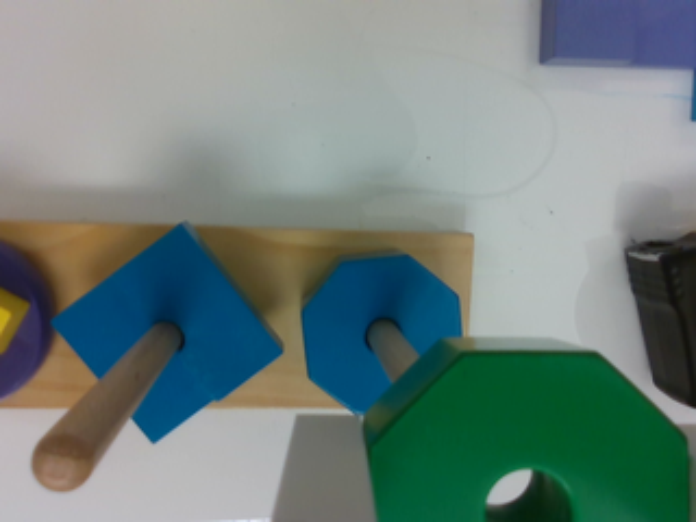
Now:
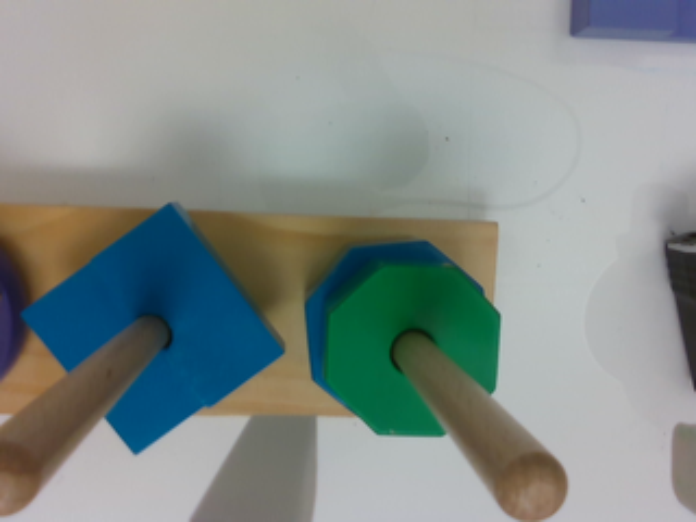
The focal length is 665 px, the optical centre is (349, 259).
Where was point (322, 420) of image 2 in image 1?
[320, 412]
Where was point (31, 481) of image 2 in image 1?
[87, 464]
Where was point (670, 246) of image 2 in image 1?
[630, 254]
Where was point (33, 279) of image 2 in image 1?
[59, 289]
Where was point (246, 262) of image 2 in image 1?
[248, 271]
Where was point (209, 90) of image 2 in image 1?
[214, 116]
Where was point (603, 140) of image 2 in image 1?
[569, 157]
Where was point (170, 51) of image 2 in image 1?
[178, 81]
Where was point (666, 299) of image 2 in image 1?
[627, 300]
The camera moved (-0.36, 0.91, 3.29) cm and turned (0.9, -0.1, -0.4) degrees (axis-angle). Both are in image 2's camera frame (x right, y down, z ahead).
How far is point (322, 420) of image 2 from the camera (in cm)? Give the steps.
Same point in image 1: (320, 412)
Lens distortion: small
Corrected for the turn = (320, 412) rotated by (-0.9, 0.1, 0.4) degrees = (320, 423)
Shift in y = 423 - 420 = 3 px, too small to triangulate
Depth ~ 30.8 cm
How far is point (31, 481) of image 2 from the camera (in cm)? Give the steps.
Same point in image 1: (87, 464)
Lens distortion: small
Corrected for the turn = (87, 464) rotated by (-0.9, 0.1, 0.4) degrees = (86, 474)
Shift in x = 86 - 31 = 55 px
Pixels from centre = 86 - 349 = -263 px
Depth = (focal length * move right - pixels from centre * move ahead) / shift = (665 * (-0.36) - (-263) * 3.29) / 55 = (-239.4 - (-865.27)) / 55 = 625.87 / 55 = 11.4 cm
